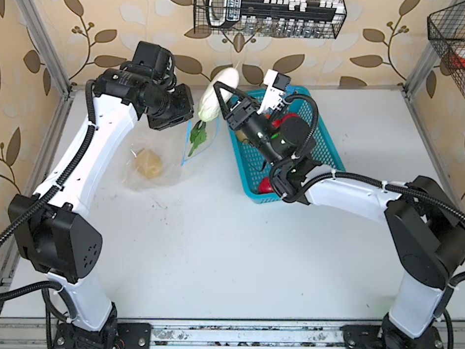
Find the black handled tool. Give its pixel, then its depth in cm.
(226, 7), 85.3 cm
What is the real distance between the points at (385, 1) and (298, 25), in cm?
30.6
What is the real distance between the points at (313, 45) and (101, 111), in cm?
79.6
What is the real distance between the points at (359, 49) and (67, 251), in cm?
101.5
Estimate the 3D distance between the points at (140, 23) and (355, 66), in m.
0.698
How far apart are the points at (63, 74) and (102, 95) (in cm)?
75.2
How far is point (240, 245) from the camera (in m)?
0.887
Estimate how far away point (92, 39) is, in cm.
112.0
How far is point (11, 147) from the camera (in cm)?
96.2
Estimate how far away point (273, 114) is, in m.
0.723
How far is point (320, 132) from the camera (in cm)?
99.3
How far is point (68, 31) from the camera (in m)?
1.100
